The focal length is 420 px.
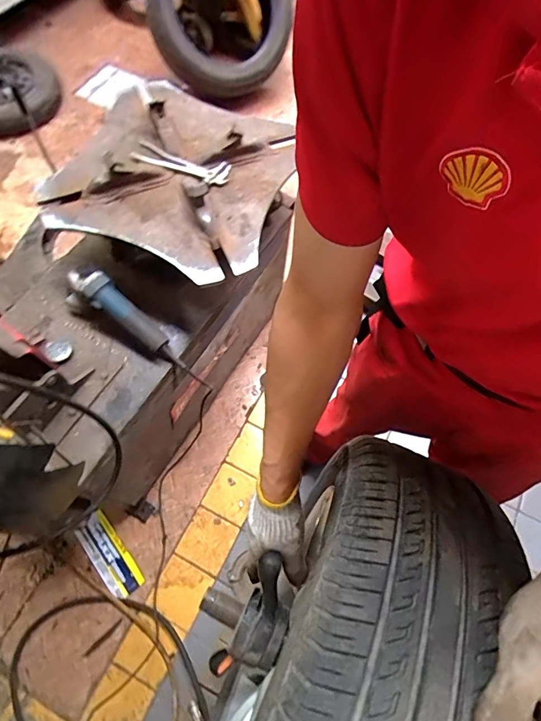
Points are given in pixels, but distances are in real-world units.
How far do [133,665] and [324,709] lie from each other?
1.097 metres

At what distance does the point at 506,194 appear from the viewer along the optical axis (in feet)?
0.727

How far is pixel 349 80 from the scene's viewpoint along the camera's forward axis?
216mm

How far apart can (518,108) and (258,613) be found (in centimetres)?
59.5

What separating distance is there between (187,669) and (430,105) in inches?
54.38

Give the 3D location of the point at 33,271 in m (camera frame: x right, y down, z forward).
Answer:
(-0.757, -0.285, 1.326)

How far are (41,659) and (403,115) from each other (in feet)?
4.930

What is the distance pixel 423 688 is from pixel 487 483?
50.6 cm

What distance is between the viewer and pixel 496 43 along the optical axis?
0.176 metres

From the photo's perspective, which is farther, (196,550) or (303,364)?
(196,550)

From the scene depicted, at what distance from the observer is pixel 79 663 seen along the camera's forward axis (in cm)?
114.8

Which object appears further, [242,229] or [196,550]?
[196,550]

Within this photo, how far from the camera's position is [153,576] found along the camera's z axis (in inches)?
49.09

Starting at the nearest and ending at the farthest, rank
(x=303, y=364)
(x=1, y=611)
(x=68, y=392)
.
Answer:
1. (x=303, y=364)
2. (x=68, y=392)
3. (x=1, y=611)

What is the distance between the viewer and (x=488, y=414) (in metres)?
0.505

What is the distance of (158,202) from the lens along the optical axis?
0.930 m

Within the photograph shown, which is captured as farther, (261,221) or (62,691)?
(62,691)

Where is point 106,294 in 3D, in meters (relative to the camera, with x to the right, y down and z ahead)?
(-0.366, -0.148, 0.928)

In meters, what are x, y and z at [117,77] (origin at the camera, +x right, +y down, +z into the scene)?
(-0.787, -1.455, 2.140)

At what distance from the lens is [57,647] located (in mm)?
1159

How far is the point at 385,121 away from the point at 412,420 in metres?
0.538

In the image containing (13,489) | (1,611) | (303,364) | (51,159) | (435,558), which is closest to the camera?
(435,558)

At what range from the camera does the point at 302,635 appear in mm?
340
